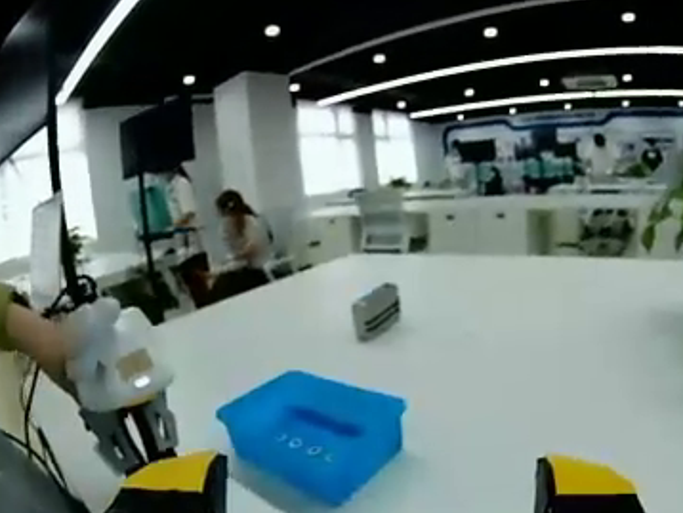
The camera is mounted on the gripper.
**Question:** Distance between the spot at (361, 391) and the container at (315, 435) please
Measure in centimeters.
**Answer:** 7 cm

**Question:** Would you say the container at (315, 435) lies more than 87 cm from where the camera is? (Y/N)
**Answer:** N

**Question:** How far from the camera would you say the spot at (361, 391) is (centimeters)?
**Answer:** 40 cm

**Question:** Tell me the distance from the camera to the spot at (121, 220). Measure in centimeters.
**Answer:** 419 cm

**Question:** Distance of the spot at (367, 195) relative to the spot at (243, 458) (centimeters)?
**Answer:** 305 cm

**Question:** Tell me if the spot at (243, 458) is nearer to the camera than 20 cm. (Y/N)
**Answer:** N

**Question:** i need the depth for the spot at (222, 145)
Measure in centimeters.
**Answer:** 447 cm

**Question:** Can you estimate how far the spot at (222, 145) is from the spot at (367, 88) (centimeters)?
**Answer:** 209 cm

